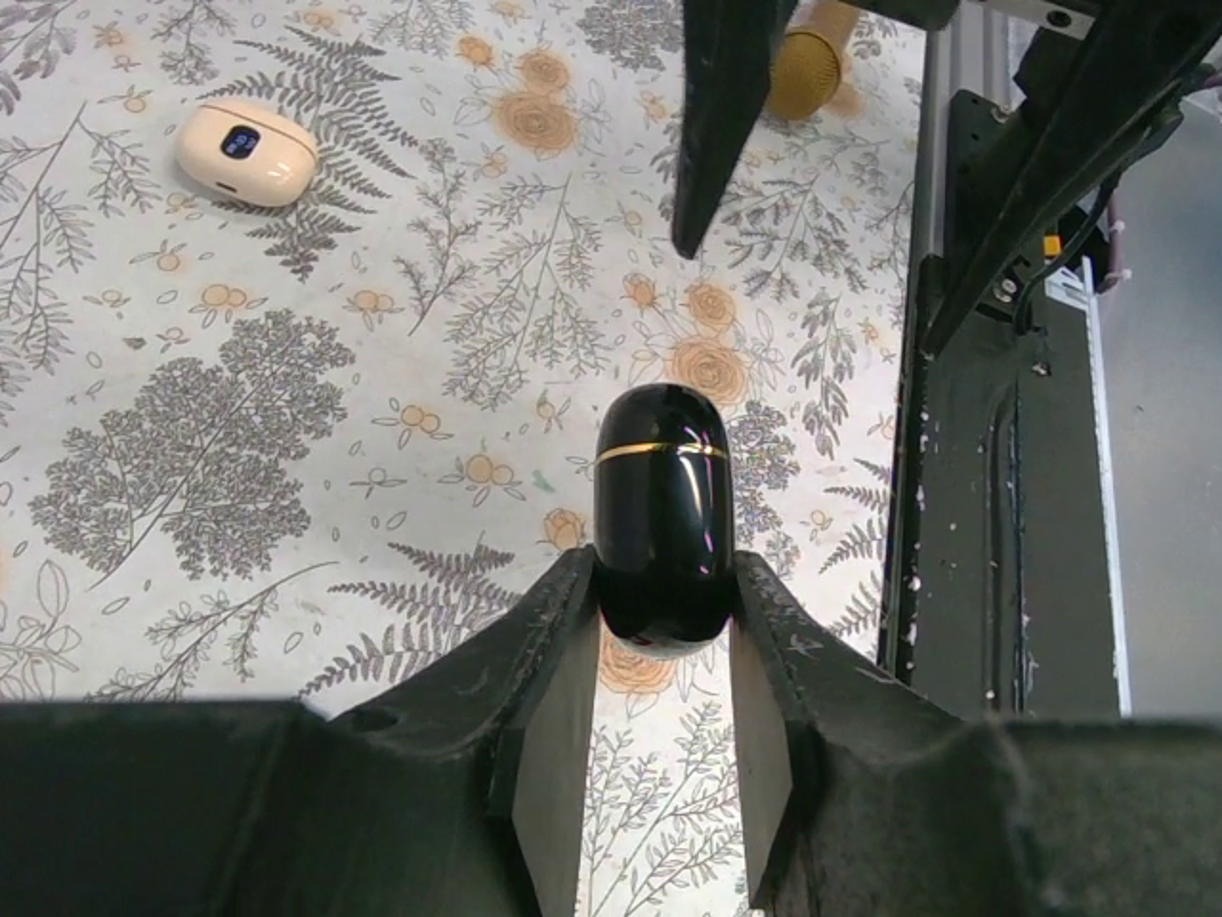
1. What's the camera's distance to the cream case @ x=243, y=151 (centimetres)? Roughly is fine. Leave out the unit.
35
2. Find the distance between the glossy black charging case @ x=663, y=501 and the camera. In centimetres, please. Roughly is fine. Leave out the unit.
12
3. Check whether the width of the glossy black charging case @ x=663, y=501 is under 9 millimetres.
No.
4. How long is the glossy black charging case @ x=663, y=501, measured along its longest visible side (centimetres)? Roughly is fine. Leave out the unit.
4
